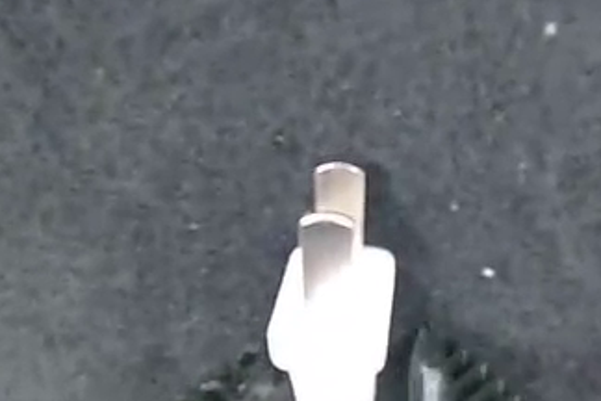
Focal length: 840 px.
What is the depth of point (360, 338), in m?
0.115
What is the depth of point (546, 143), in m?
0.111
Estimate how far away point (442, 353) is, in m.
0.120
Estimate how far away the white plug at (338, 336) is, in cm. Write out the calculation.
True size ≈ 1.7 cm
Edge pixels: (267, 328), (387, 343)
Apparent size = √((387 − 267)² + (343 − 328)²) = 121 px
Distance = focal length × true size ÷ apparent size = 840 × 1.7 ÷ 121 = 11.8 cm
